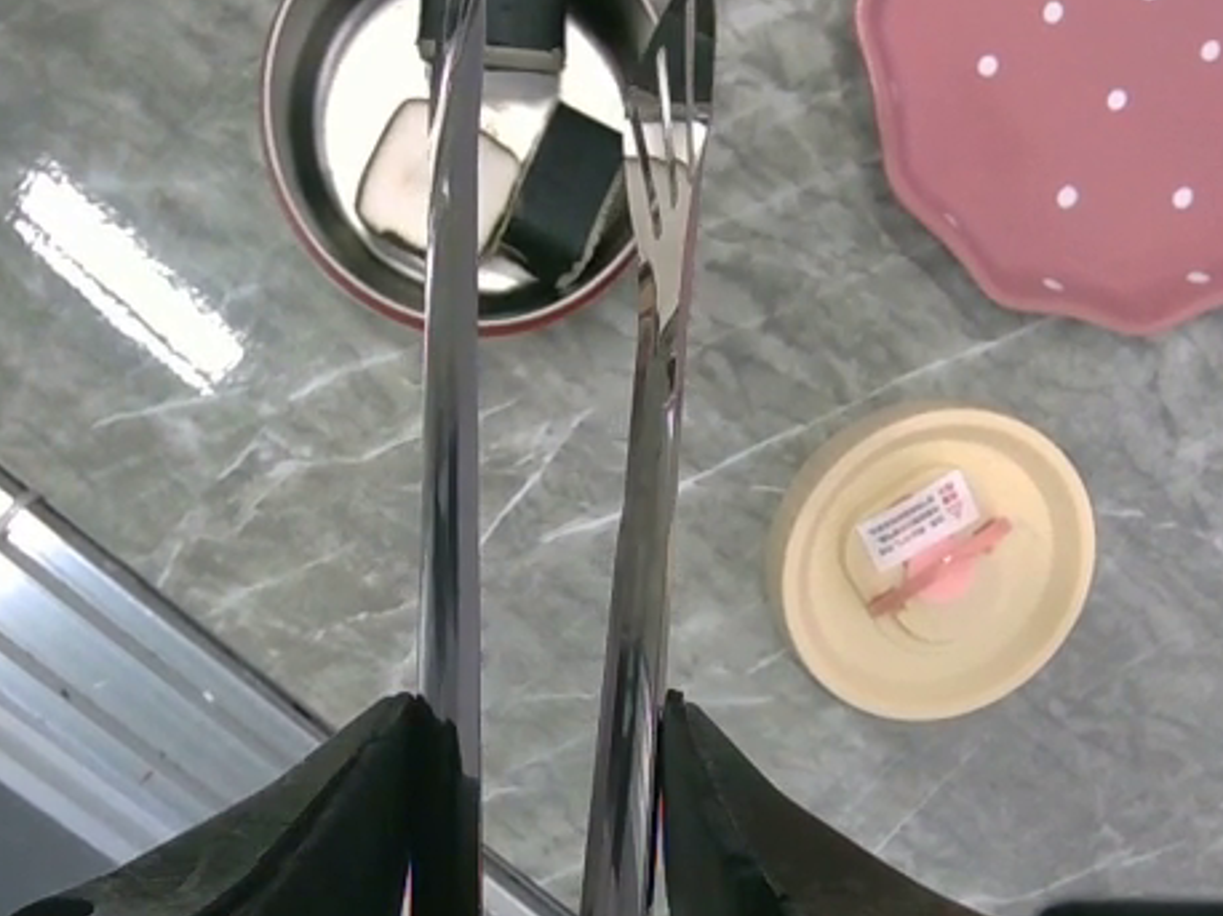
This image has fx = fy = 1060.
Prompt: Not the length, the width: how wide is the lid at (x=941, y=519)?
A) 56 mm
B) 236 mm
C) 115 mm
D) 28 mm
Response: C

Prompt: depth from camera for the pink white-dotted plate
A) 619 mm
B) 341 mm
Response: B

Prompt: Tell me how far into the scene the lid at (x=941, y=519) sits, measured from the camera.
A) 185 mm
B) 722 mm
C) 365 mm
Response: C

